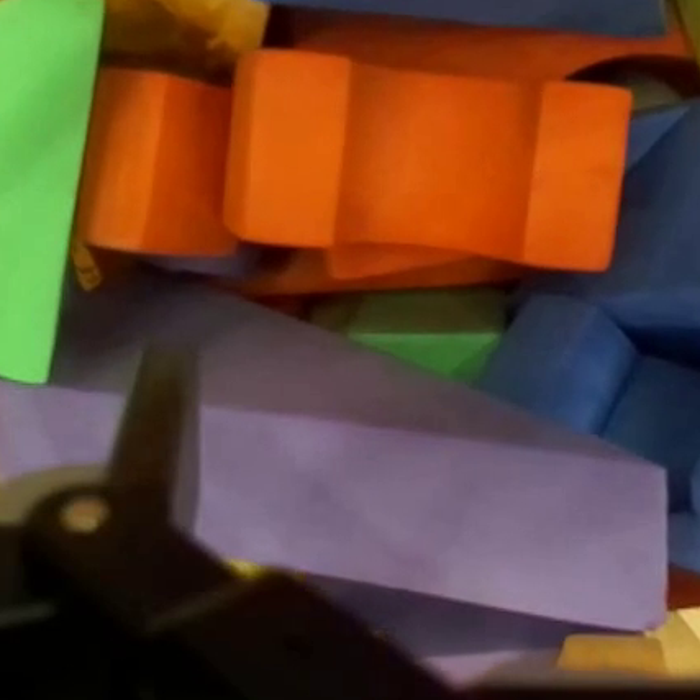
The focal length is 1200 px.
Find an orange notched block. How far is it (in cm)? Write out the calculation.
Location: (409, 159)
Endpoints: (231, 142), (621, 181)
Span in pixels = sqrt((621 - 231)^2 + (181 - 142)^2) = 392 px
Physical span ≈ 7.7 cm
Depth = focal length * physical span / span in pixels = 1200 * 7.7 / 392 = 23.6 cm
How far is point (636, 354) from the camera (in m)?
0.269
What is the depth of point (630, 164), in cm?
27.4
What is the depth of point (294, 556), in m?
0.257
